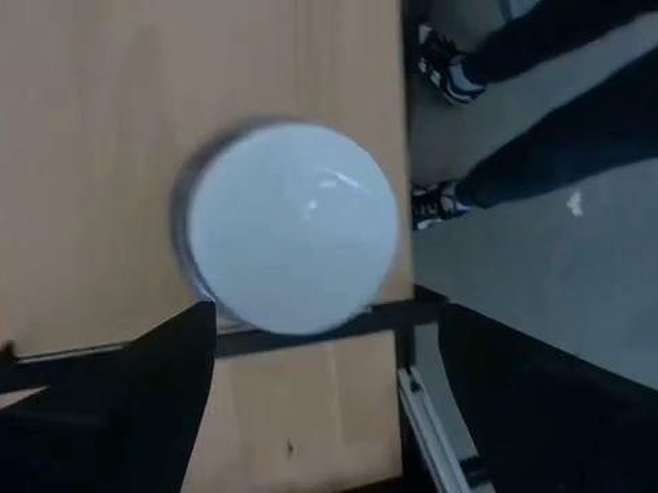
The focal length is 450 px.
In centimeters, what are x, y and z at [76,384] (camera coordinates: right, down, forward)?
(-3.8, 2.0, 6.3)

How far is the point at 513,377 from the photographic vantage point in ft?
0.265

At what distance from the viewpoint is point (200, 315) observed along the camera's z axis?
9.4 centimetres

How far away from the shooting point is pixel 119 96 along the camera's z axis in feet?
0.636

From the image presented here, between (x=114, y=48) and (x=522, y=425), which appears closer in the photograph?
(x=522, y=425)

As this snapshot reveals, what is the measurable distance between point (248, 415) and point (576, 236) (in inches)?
52.21

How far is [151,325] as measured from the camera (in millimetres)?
210

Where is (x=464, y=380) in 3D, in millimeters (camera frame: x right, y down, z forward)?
(29, 29, 97)

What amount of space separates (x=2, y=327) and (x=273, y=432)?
23.6 centimetres

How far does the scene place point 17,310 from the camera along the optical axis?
0.189 meters

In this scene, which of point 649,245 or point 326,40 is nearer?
point 326,40

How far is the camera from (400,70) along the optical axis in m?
0.239

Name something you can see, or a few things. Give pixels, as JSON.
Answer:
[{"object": "white-capped bottle", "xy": [291, 225]}]

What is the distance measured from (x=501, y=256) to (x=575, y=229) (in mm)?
275

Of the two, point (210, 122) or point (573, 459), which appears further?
point (210, 122)

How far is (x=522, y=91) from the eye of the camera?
1.309m

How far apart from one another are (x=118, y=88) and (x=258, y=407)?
28.9cm

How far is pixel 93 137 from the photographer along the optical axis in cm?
19.2
